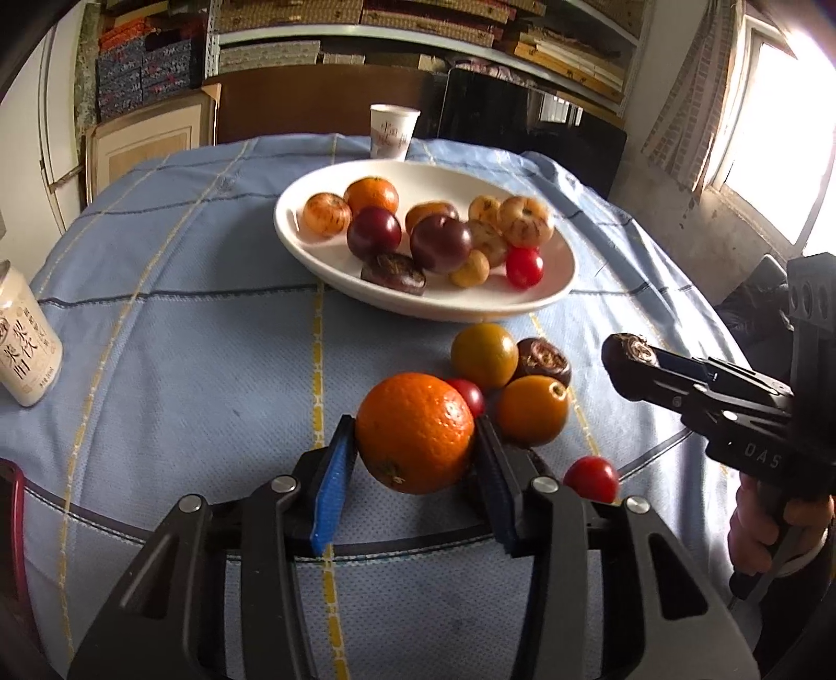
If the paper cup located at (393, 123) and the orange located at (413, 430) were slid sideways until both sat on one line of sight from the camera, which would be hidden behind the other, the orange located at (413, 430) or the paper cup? the paper cup
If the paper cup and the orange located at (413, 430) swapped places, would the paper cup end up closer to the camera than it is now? yes
